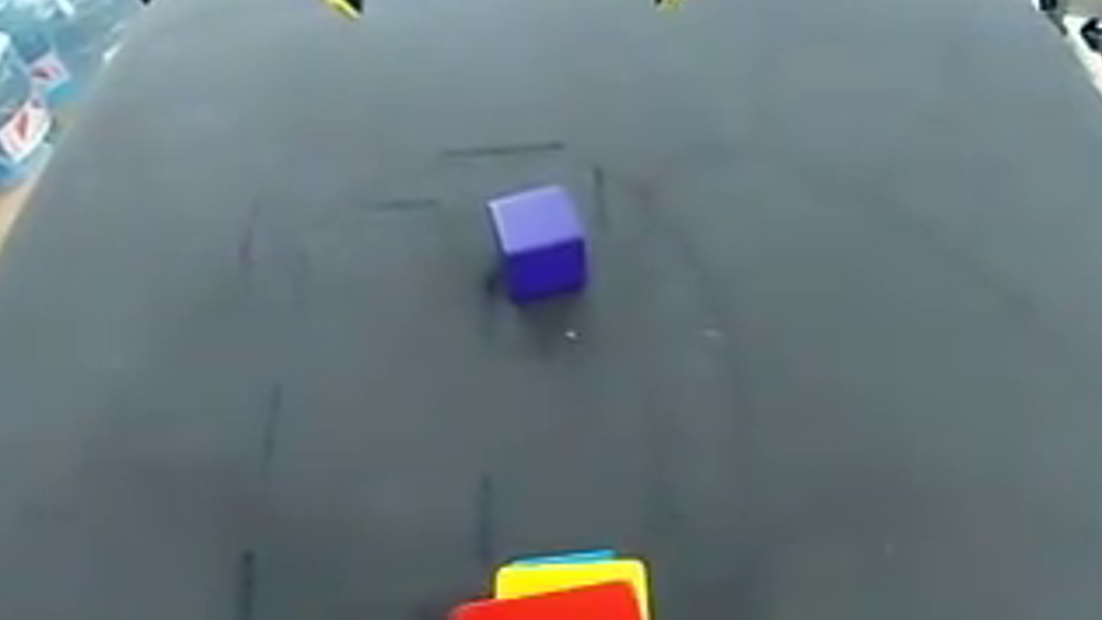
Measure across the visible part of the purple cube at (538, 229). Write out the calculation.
Actual size ≈ 4.2 cm
Edge pixels: (530, 189), (552, 295)
Apparent size = √((552 - 530)² + (295 - 189)²) = 108 px
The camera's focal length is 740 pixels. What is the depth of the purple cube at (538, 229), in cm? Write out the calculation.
Depth = focal length × actual size / apparent size = 740 × 4.2 / 108 = 28.8 cm
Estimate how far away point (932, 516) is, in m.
0.24
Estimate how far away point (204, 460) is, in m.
0.26
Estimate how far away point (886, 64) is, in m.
0.36
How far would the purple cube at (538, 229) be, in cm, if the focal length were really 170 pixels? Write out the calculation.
Depth = focal length × actual size / apparent size = 170 × 4.2 / 108 = 6.6 cm
